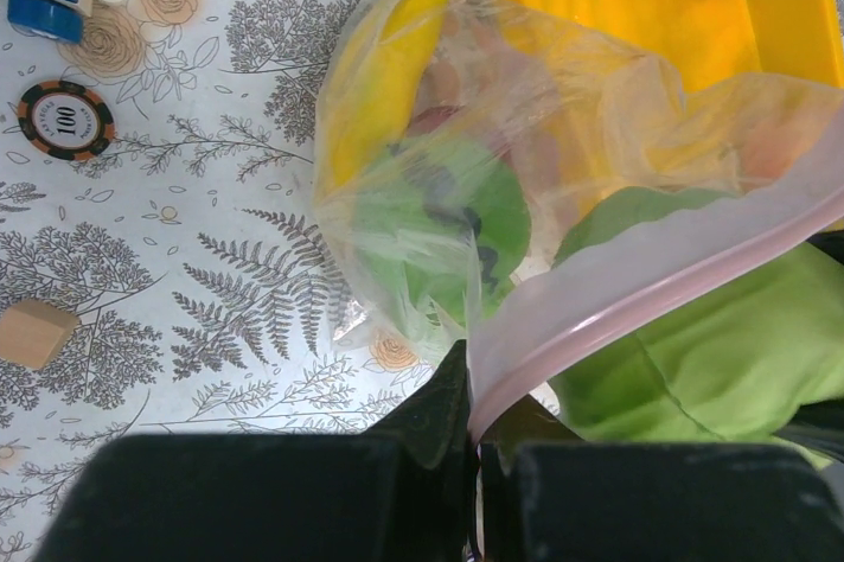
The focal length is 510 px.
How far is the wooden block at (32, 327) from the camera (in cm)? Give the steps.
Physical size ≈ 3.2 cm
Edges: (18, 365), (42, 303)
Size in pixels = √((42 - 18)² + (365 - 303)²) = 66 px
Distance = focal length × physical size / size in pixels = 510 × 3.2 / 66 = 24.7 cm
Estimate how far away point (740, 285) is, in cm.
11.7
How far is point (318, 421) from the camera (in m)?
0.343
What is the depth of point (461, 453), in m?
0.076
